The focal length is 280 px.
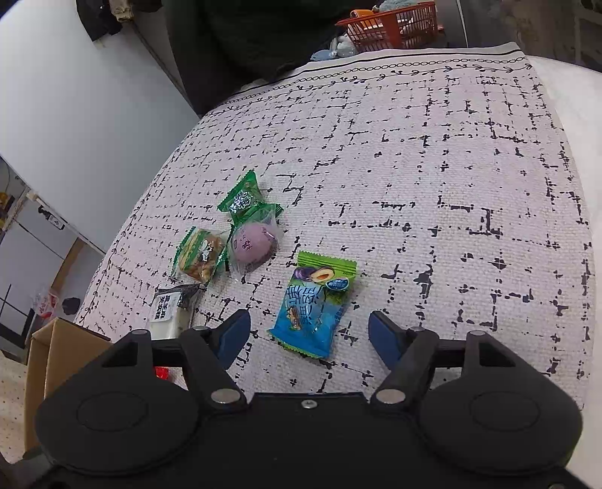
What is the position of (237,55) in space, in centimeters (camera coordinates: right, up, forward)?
(-12.8, 34.6, 40.6)

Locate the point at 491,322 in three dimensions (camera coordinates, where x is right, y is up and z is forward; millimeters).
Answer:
(98, -40, 125)

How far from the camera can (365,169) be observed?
0.23 m

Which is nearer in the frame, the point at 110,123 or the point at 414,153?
the point at 414,153

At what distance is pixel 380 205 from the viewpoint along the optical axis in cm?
20.1

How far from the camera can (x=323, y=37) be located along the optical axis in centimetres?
44.4

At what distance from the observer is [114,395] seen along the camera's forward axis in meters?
0.05

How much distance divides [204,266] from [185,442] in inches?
8.44

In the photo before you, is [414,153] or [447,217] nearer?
[447,217]

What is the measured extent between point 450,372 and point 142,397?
12.4 centimetres

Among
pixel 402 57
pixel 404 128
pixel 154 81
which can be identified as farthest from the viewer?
pixel 154 81

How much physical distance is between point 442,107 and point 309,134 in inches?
5.93

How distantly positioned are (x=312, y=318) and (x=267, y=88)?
1.439ft

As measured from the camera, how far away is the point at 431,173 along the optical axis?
0.20m

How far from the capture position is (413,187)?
19.6cm

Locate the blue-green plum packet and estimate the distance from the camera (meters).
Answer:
(314, 305), 0.162 meters

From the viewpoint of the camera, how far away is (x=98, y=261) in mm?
1488

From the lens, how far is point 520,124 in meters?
0.18
